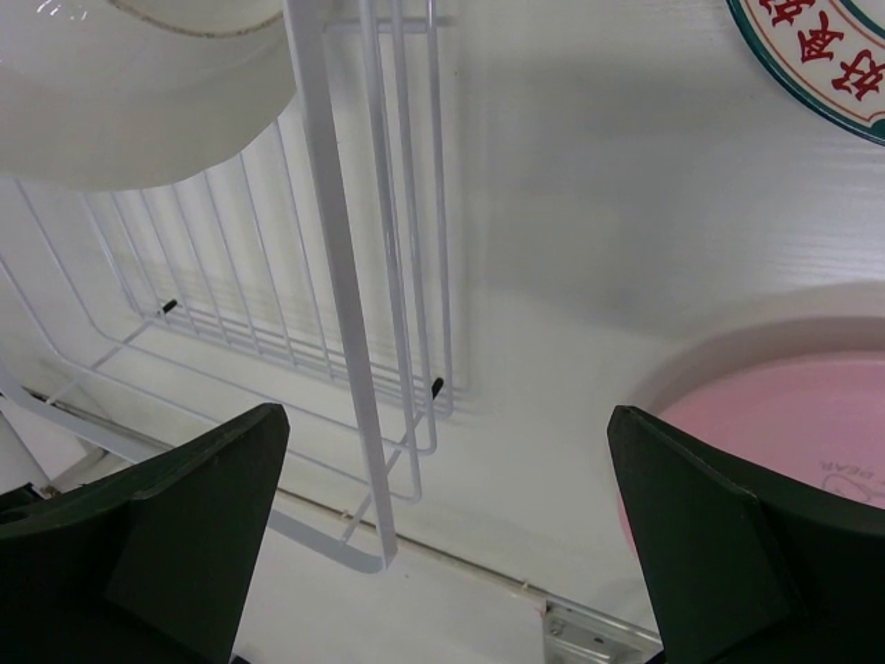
- If the robot shifts sideways to the camera's right, does it go toward or away from the pink plate at pixel [804, 418]?
- toward
- Pulling the dish rack at pixel [246, 273] to centre it in the picture: is the leading edge its right or left side?
- right
